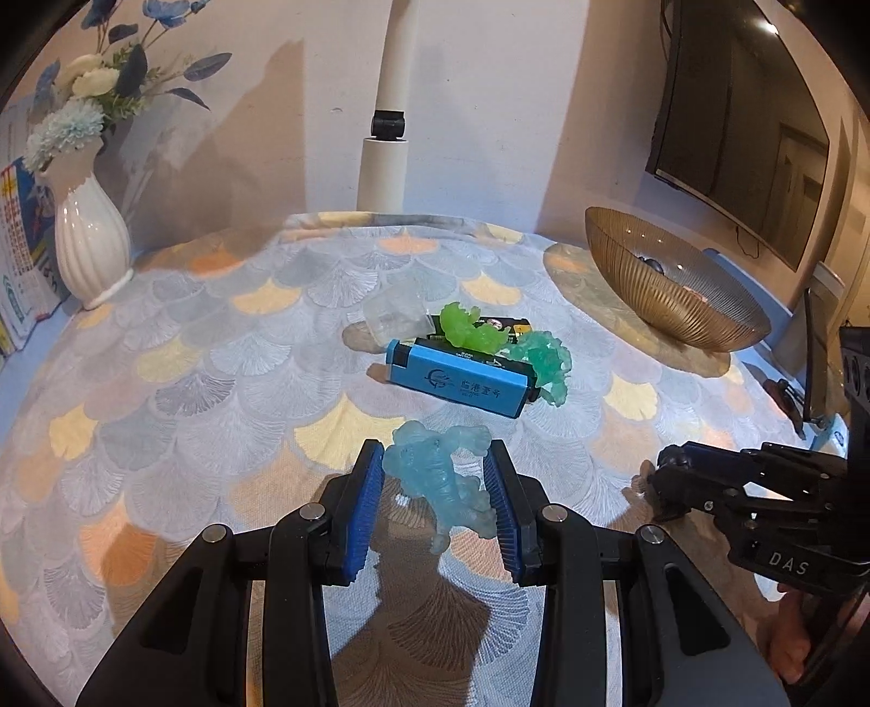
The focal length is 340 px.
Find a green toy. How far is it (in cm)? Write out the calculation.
Pixel: (457, 322)
Edge pixels: (439, 320), (508, 338)
Span in pixels = sqrt((508 - 439)**2 + (338 - 320)**2) = 71 px
Actual span ~ 4.6 cm
Distance = focal length * actual span / span in pixels = 340 * 4.6 / 71 = 22.0 cm
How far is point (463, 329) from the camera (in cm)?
20.4
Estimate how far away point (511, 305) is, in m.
0.269
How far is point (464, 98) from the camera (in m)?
0.307
